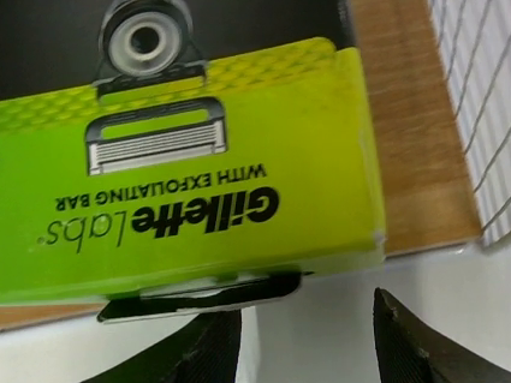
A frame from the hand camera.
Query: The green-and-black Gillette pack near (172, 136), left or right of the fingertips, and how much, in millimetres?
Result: 29 mm to the left
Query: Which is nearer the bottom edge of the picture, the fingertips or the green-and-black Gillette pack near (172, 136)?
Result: The fingertips
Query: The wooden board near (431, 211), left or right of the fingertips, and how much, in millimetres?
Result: 40 mm to the right
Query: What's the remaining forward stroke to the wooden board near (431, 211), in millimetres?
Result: About 21 mm
